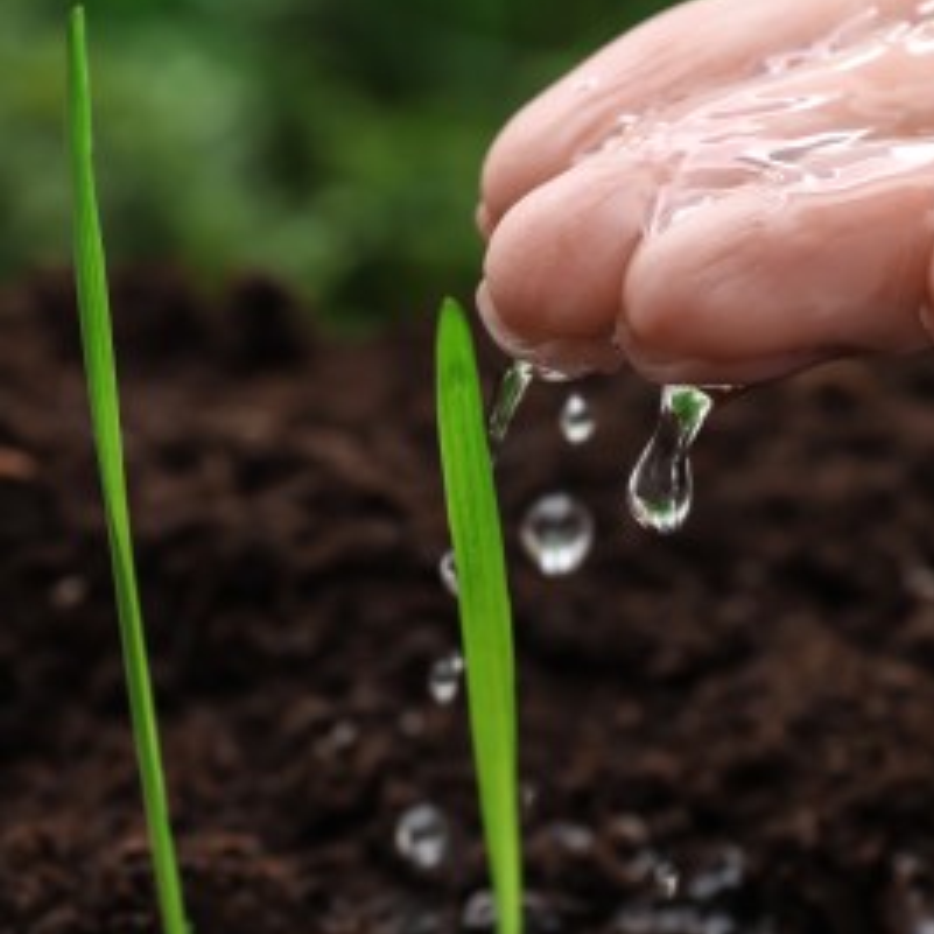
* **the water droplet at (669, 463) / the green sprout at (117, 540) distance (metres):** 0.049
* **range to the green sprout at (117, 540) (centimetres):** 30.7
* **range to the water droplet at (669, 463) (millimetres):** 305
